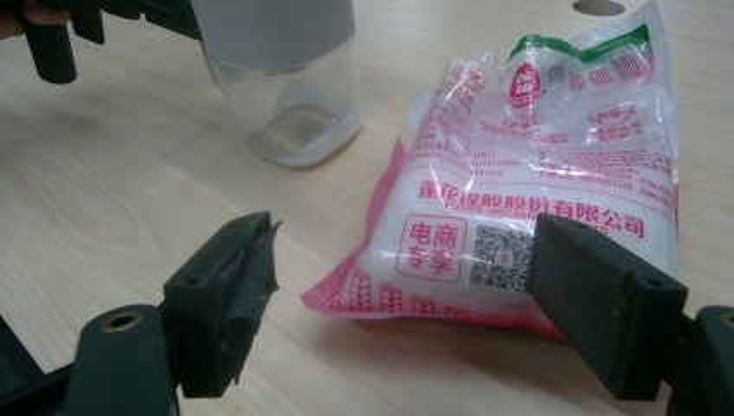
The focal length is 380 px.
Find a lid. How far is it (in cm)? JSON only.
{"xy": [265, 35], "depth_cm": 18.0}
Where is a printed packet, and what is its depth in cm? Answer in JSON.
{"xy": [546, 134], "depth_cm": 19.1}
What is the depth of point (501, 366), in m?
0.15
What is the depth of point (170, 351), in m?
0.07
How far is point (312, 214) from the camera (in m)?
0.22
